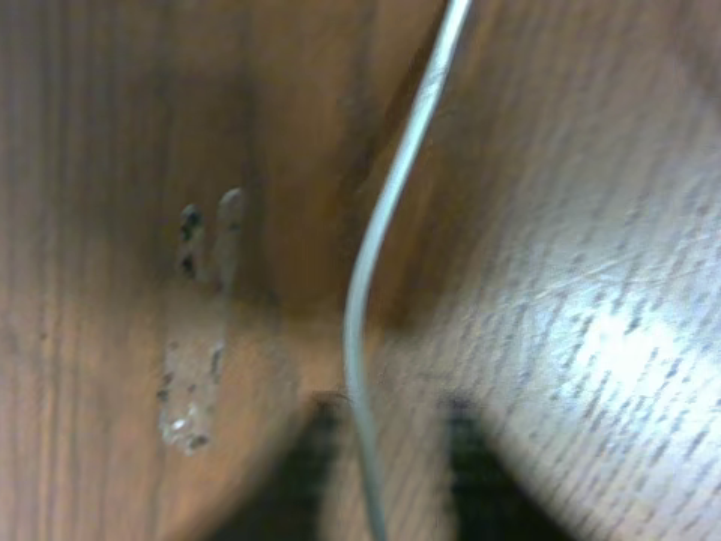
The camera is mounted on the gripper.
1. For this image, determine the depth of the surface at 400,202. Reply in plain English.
It's 4.3 in away.
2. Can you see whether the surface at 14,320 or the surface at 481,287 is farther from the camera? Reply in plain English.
The surface at 14,320, by depth.
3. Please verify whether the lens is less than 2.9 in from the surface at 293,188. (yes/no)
No
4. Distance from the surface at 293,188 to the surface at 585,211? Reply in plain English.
About 2.5 in apart.
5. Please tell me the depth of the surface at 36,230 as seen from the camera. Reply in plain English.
Close to 5.1 in.
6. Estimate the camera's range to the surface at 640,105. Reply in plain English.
Depth: 3.6 in.
